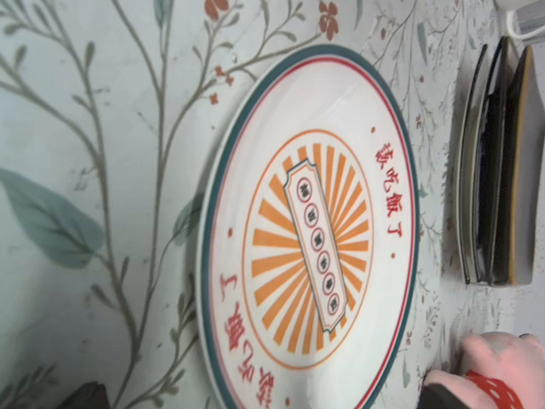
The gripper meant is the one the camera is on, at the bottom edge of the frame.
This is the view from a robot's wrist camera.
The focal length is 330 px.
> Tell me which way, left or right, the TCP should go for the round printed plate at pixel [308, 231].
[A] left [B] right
[B]
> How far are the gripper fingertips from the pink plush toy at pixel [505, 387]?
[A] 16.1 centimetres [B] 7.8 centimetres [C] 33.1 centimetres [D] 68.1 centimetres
[C]
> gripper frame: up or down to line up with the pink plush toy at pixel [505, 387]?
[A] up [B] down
[B]
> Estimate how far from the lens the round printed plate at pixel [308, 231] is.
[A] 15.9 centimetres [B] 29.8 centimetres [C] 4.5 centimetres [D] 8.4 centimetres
[A]
